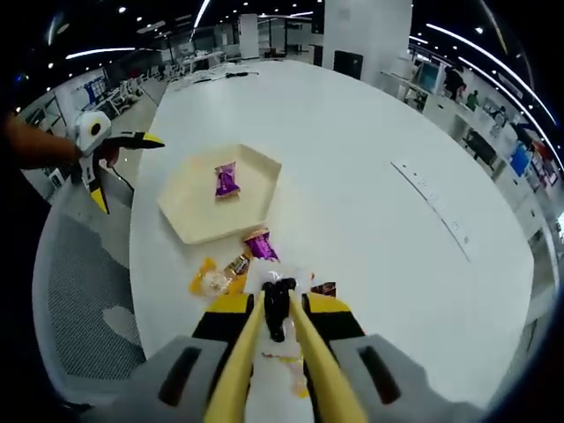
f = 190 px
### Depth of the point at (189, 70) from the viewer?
3.680 meters

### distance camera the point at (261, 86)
0.699 meters

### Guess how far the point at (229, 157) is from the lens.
0.358 meters

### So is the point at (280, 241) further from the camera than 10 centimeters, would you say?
Yep

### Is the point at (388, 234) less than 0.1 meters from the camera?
Nope

